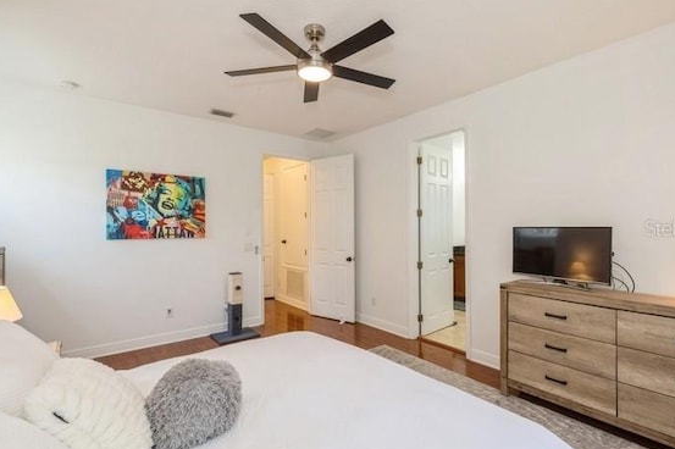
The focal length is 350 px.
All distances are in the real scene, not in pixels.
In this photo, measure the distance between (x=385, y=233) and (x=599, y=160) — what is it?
2393 mm

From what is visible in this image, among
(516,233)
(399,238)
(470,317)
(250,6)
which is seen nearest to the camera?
(250,6)

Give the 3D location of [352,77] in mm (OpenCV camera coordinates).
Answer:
(102, -984, 2335)

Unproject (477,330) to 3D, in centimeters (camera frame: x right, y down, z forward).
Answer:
(139, 104, 337)

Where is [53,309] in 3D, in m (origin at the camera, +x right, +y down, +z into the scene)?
(-2.71, 0.81, 3.38)

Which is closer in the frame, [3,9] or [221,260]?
[3,9]

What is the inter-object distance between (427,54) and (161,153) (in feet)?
9.86

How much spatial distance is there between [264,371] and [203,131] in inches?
133

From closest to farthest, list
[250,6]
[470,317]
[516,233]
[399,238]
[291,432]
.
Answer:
[291,432], [250,6], [516,233], [470,317], [399,238]

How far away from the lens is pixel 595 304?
2.20m

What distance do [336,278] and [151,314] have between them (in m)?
2.29

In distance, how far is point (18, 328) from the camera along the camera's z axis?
1.39 meters

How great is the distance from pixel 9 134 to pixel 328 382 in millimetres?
3667

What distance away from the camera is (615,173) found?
98.5 inches

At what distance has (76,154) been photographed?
11.5ft

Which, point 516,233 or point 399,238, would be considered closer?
point 516,233

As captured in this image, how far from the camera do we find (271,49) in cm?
256

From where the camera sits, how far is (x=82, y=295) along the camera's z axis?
11.6ft

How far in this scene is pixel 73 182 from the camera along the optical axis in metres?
3.49

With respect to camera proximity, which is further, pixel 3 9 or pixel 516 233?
pixel 516 233

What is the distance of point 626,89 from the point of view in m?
2.44

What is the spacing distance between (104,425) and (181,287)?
10.7 ft

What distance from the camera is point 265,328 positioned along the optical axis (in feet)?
14.8
